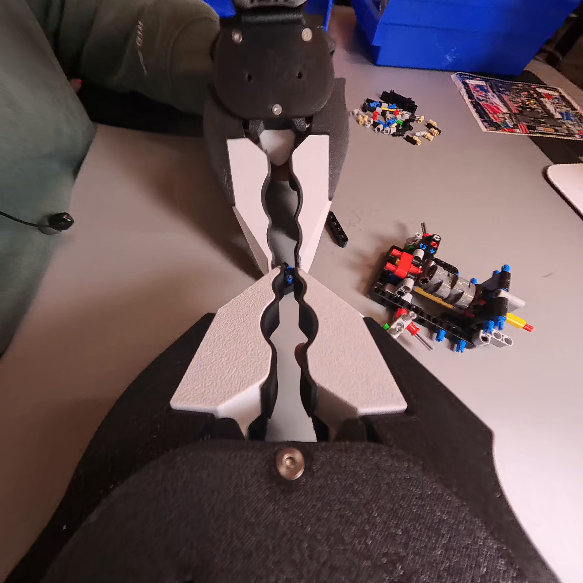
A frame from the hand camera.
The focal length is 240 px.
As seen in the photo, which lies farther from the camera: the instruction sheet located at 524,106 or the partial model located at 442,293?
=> instruction sheet
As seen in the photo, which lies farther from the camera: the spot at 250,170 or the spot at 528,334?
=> spot at 528,334
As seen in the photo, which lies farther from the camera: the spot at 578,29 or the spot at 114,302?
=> spot at 578,29
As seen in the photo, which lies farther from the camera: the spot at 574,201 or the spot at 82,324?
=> spot at 574,201
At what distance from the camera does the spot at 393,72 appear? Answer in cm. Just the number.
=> 40.5
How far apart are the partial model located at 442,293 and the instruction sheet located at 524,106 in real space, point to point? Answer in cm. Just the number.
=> 43.8
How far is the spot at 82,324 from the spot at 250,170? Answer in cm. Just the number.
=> 15.8
